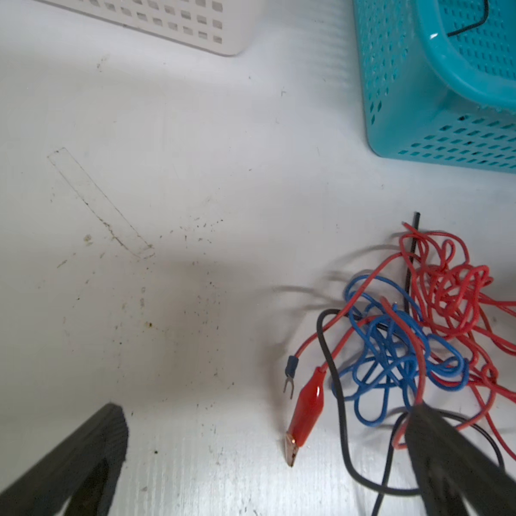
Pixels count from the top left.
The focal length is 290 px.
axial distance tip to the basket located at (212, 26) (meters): 0.18
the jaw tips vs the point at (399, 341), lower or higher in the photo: lower
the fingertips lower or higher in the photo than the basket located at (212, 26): lower
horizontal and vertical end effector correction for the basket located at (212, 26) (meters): left 0.04, up 0.13
